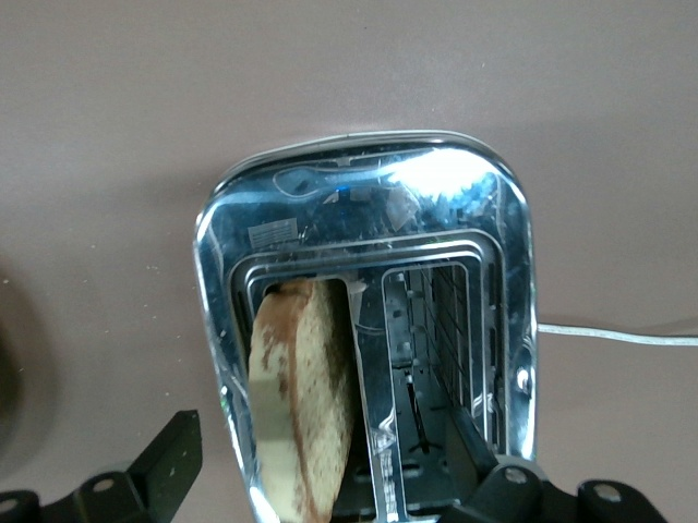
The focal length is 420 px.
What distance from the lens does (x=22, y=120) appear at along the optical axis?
335 millimetres

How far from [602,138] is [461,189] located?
243 millimetres

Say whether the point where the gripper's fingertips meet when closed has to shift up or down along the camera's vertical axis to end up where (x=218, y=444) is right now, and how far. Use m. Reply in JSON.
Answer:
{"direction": "down", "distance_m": 0.123}

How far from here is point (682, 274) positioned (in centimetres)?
37.3

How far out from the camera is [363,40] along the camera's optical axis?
320 millimetres

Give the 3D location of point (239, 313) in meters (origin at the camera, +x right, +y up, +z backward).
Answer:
(-0.050, -0.022, -0.188)

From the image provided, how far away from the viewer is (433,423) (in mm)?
287

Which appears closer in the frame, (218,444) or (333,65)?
(333,65)

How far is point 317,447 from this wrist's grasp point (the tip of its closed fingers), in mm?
20

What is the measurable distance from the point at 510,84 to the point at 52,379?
1.604ft

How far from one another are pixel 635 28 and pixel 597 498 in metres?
0.36

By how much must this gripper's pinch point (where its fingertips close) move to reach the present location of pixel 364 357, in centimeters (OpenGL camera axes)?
(1.7, 1.6, -3.1)

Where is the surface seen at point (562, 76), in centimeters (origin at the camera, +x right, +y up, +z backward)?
(16.5, 14.6, -32.7)

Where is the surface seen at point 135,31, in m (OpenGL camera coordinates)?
(-0.164, 0.177, -0.318)

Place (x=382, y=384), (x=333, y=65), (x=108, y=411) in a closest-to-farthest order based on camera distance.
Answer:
(x=382, y=384) < (x=333, y=65) < (x=108, y=411)

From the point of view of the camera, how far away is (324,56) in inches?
12.71

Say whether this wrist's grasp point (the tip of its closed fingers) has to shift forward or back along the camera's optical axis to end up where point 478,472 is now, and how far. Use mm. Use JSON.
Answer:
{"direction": "back", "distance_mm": 51}

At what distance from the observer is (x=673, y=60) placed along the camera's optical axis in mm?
324

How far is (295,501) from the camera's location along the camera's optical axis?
6.42 inches

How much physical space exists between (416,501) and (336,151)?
189 mm

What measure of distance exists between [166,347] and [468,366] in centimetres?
29.8

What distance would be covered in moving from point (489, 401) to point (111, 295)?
334 millimetres

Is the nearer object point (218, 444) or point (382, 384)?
point (382, 384)

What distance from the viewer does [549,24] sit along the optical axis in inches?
12.48

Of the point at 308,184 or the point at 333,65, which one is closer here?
the point at 308,184

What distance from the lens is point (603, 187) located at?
0.35 meters

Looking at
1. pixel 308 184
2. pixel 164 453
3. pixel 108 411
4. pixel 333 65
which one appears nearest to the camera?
pixel 164 453
